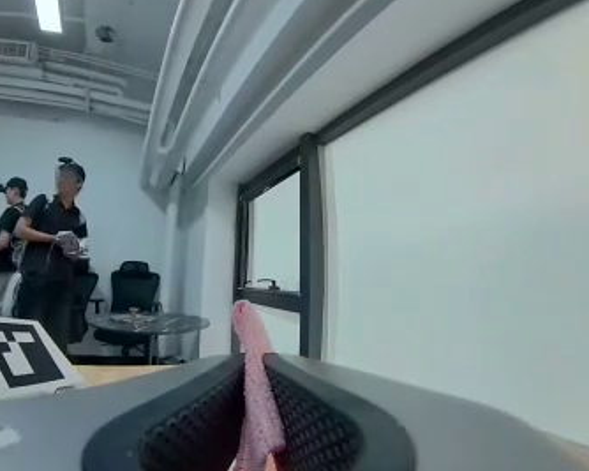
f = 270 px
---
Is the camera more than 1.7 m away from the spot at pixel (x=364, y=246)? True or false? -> False
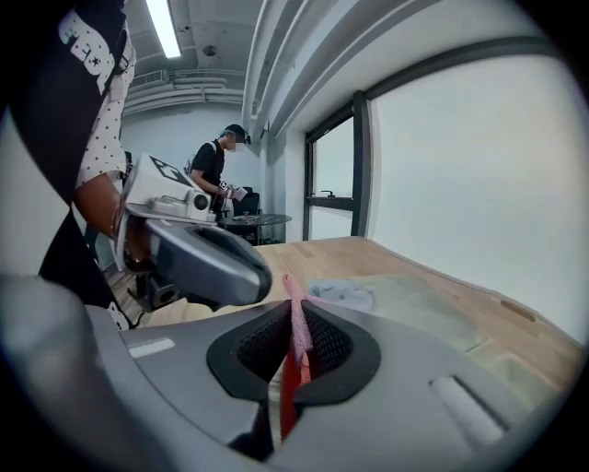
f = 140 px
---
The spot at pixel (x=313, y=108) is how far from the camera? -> About 0.99 m
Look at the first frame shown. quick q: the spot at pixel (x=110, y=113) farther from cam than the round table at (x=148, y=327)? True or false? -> True
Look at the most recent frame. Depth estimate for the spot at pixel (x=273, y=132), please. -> About 1.80 m
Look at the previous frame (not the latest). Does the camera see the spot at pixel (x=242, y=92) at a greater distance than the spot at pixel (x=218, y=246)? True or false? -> False
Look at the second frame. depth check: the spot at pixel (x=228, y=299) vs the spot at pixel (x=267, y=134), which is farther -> The spot at pixel (x=267, y=134)
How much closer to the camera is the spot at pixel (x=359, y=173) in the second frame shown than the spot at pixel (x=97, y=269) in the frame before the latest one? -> 1.29 m
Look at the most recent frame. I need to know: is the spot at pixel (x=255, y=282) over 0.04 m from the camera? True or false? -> True
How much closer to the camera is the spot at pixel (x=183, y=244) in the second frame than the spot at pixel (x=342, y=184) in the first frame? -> 1.19 m
